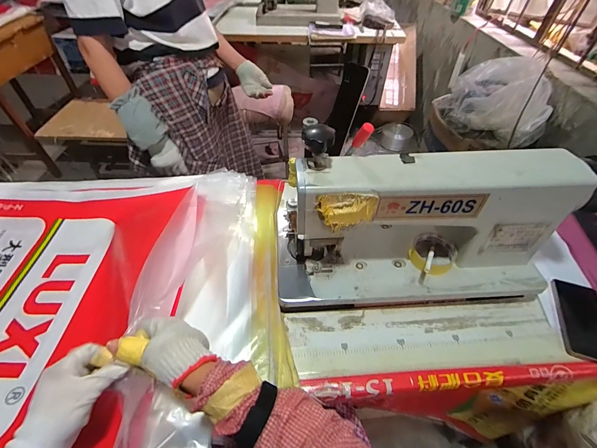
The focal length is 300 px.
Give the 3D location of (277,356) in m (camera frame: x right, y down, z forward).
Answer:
(-0.035, 0.216, 0.495)

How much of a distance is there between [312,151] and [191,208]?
12.89 inches

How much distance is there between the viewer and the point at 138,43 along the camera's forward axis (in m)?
0.77

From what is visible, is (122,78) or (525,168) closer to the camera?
(525,168)

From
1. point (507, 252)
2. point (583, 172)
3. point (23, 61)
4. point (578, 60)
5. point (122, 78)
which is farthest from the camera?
point (23, 61)

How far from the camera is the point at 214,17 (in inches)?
68.41

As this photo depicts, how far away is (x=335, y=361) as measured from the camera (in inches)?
20.05

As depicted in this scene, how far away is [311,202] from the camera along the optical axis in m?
0.45

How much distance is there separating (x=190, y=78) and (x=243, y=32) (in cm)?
125.6

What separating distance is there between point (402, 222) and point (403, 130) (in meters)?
2.12

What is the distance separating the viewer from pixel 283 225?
66.4 cm

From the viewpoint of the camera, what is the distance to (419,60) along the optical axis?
7.414ft

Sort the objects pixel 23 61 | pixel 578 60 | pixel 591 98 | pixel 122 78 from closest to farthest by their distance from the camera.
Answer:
1. pixel 122 78
2. pixel 591 98
3. pixel 578 60
4. pixel 23 61

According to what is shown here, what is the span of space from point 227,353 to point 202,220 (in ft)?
0.93

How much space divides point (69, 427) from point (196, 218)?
1.301 feet

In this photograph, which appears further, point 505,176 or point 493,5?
point 493,5

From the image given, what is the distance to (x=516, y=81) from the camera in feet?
3.89

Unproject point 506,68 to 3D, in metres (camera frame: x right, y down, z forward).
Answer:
(0.842, -0.631, 1.227)

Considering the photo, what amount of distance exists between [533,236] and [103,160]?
2162 millimetres

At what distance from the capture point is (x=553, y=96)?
1250 millimetres

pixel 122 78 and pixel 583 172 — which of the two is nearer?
pixel 583 172

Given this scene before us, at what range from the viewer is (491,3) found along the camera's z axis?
5.617 ft

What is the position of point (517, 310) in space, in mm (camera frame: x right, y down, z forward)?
(422, 168, 585)
